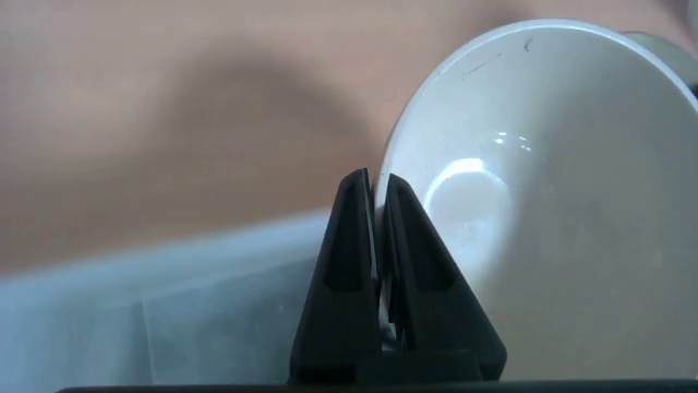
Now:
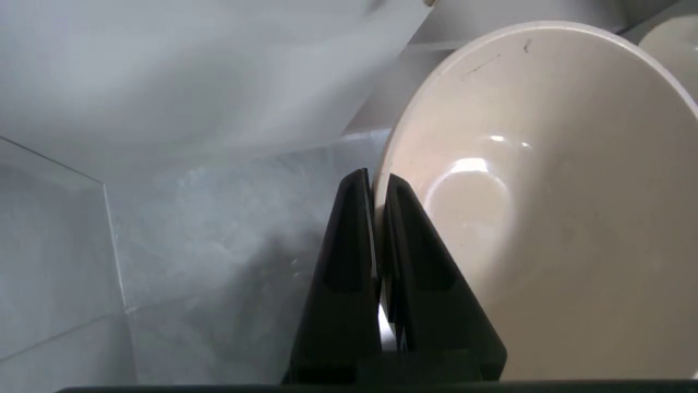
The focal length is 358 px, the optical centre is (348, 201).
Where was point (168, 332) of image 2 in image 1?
out of view
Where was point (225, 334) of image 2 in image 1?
out of view
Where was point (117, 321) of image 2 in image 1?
out of view
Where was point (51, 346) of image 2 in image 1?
out of view
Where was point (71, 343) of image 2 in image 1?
out of view
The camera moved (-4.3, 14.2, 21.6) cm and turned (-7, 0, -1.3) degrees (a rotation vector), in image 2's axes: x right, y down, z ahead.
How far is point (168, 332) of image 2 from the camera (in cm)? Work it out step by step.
Same point in image 1: out of view, so can't triangulate
Depth by eye ~ 69.7 cm
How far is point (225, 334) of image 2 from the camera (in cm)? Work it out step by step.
Same point in image 1: out of view, so can't triangulate
Depth by eye ~ 72.8 cm
